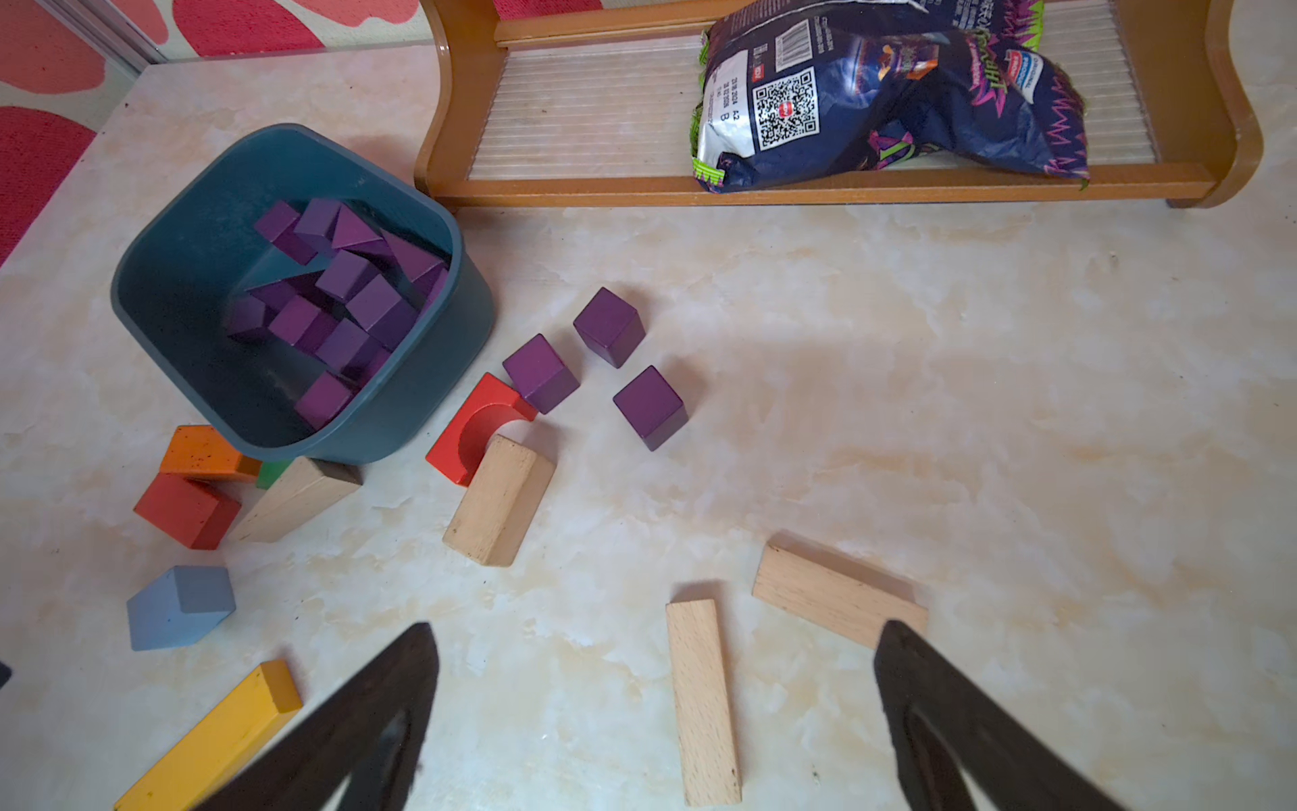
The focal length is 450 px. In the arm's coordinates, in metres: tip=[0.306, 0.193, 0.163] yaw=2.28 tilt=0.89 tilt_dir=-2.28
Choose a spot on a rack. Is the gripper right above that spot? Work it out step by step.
Rack: at (842, 190)
Going straight down, the gripper lands at: (703, 627)
Error right in the image: about 0.094 m
Error up in the image: about 0.228 m
Image right, in the arm's axes = (cos(yaw), sin(yaw)) = (cos(2.28), sin(2.28)) = (-0.651, 0.759)
Image up, in the arm's axes = (-sin(yaw), cos(yaw)) = (-0.759, -0.651)
Move = error right * image right + error up * image up = 0.094 * (-0.651, 0.759) + 0.228 * (-0.759, -0.651) = (-0.234, -0.077) m
Goal = tip + move = (0.306, 0.193) + (-0.234, -0.077) = (0.072, 0.116) m
Distance to move = sqrt((-0.234)^2 + (-0.077)^2) = 0.246 m
Lined up (within 0.02 m)? 0.246 >= 0.02, so no
